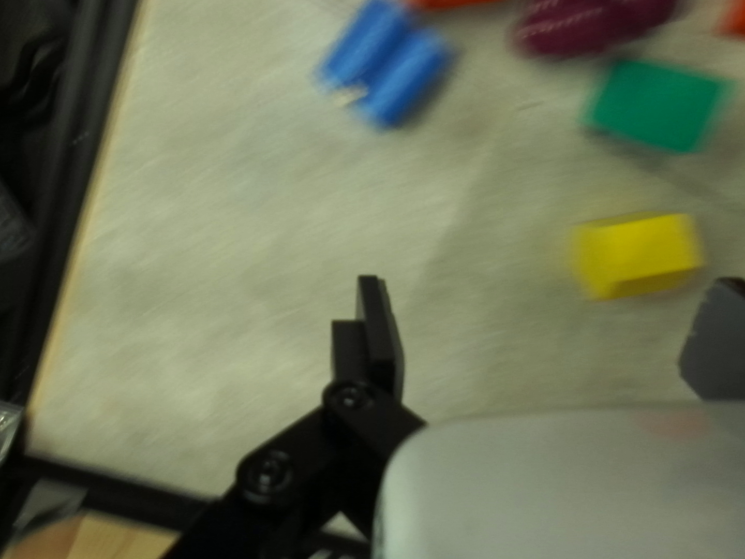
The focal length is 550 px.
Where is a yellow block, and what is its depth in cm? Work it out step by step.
Location: (639, 255)
Edges: (630, 214), (645, 293)
Span in pixels = √((645 − 630)² + (293 − 214)²) = 80 px
Physical span ≈ 3.9 cm
Depth = focal length × physical span / span in pixels = 550 × 3.9 / 80 = 26.8 cm
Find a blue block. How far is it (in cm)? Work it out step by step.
Location: (415, 67)
Edges: (371, 120), (438, 37)
Span in pixels = √((438 − 371)² + (120 − 37)²) = 107 px
Physical span ≈ 4.2 cm
Depth = focal length × physical span / span in pixels = 550 × 4.2 / 107 = 21.6 cm
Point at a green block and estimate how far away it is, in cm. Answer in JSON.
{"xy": [656, 105], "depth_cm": 22.3}
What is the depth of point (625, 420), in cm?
7.9
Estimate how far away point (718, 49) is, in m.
0.254
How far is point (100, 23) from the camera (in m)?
0.233
